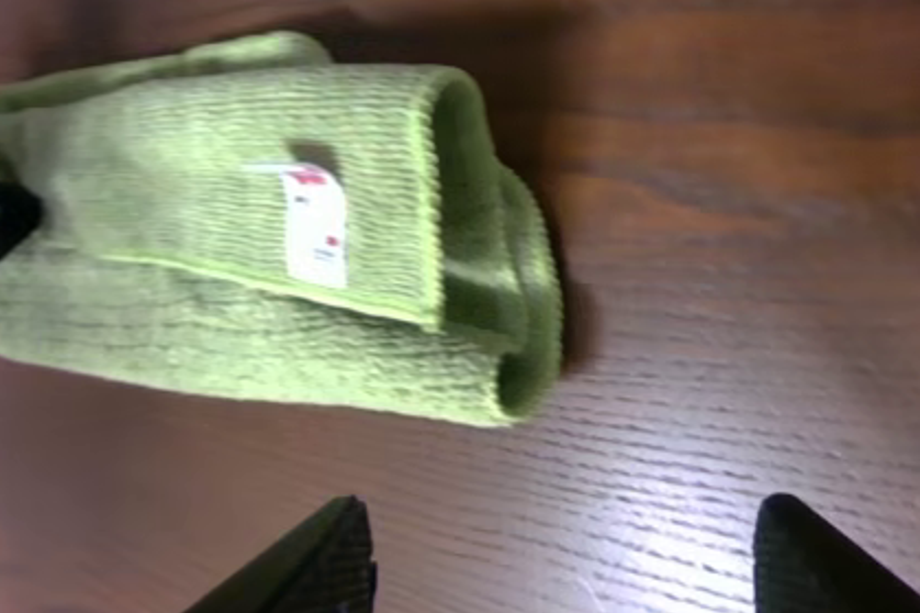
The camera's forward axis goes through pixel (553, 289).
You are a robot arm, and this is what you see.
Operator: Vector, fingertips to the white label, camera axes x right, y up, z forward, millimeters.
Robot: [-61, 60, 87]
